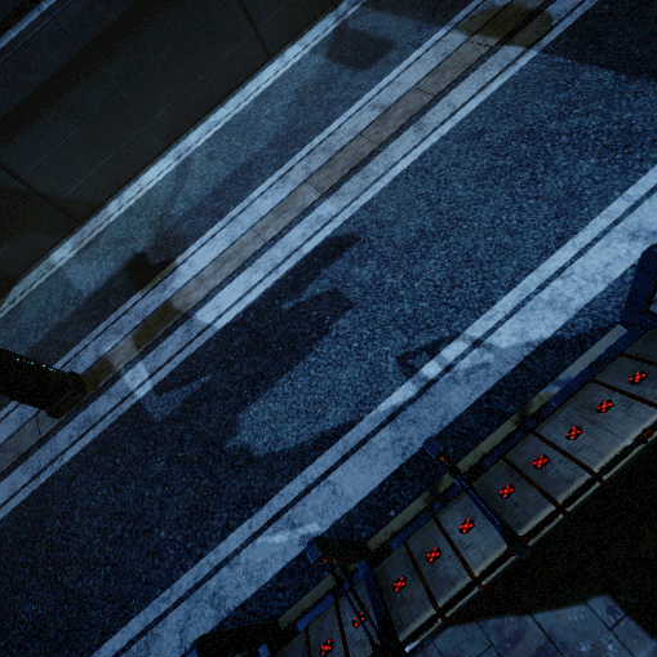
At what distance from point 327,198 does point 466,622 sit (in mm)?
6100

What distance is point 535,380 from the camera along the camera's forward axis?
4.19m

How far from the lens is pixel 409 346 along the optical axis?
197 inches

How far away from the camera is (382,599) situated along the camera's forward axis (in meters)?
3.31

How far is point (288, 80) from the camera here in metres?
9.47

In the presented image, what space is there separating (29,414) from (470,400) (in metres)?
7.67

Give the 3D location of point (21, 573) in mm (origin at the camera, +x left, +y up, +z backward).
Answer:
(4317, -3477, -5875)

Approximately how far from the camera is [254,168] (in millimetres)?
8350

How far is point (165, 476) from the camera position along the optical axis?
562cm

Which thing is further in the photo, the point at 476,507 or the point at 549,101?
the point at 549,101

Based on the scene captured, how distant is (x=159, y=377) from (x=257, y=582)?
11.6ft

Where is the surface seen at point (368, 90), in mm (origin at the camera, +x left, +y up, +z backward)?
(-776, 4431, -7996)

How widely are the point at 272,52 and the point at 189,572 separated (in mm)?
10817

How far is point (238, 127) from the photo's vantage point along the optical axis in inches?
371

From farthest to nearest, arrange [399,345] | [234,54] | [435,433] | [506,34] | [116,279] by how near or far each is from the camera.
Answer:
[234,54], [116,279], [506,34], [399,345], [435,433]

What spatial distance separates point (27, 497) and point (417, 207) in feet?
24.5

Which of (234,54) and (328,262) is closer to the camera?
(328,262)

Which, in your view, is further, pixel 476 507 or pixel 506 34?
pixel 506 34

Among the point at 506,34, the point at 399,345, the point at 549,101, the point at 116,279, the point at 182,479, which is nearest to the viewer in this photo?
the point at 399,345

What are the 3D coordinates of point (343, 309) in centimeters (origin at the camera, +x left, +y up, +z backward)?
(-23, 25, -572)

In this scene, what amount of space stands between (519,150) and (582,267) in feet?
7.12

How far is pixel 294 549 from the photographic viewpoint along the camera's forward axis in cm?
440

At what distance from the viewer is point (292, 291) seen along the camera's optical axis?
631cm
